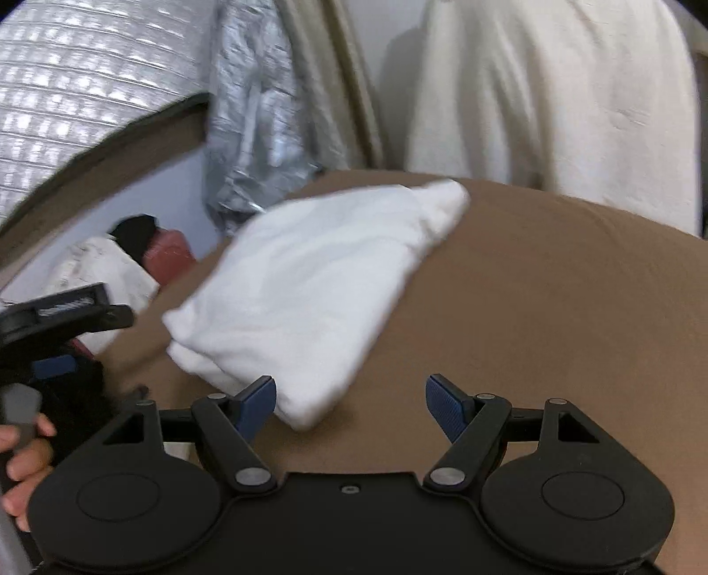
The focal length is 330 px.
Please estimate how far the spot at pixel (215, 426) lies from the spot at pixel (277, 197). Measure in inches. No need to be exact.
45 inches
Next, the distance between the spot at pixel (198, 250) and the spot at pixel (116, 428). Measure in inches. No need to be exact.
44 inches
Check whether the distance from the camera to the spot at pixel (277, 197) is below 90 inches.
yep
